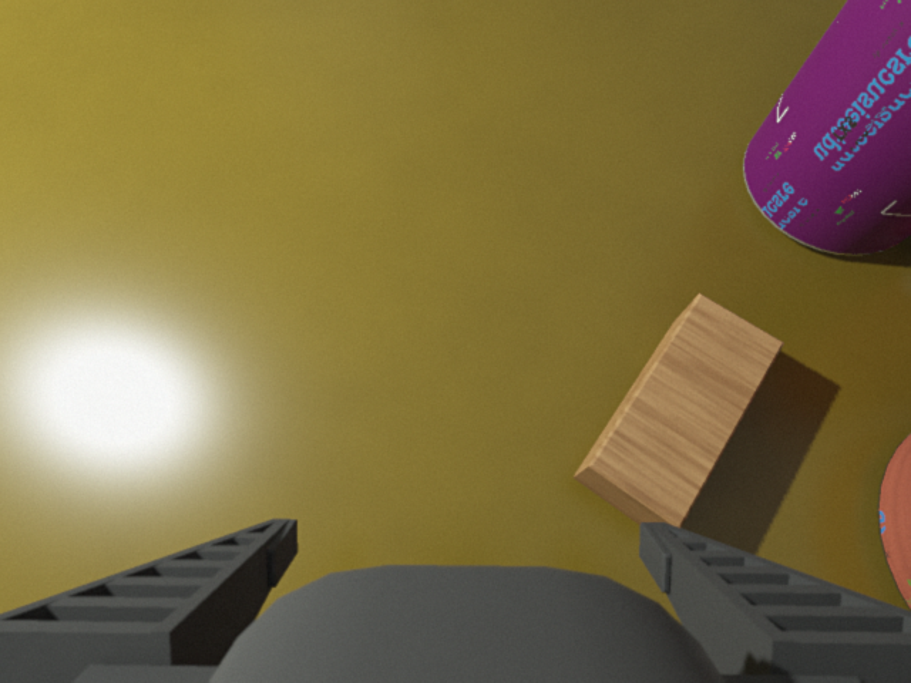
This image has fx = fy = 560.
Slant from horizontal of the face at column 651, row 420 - 0°
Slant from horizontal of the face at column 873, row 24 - 90°
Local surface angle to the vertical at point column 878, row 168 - 0°
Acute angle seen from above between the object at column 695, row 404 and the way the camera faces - 37°
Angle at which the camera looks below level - 68°
